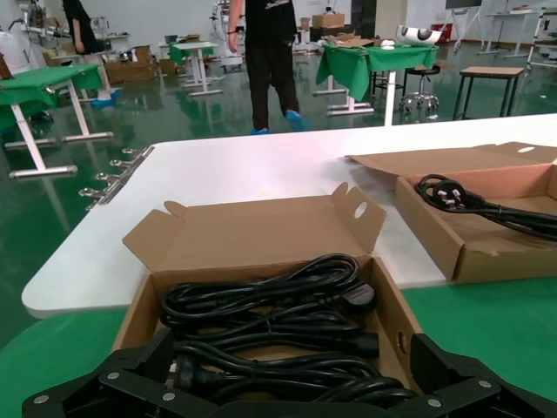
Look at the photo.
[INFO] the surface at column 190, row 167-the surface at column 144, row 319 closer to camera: The surface at column 144, row 319.
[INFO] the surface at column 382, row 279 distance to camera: 326 mm.
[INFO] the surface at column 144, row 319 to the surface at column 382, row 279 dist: 227 mm.
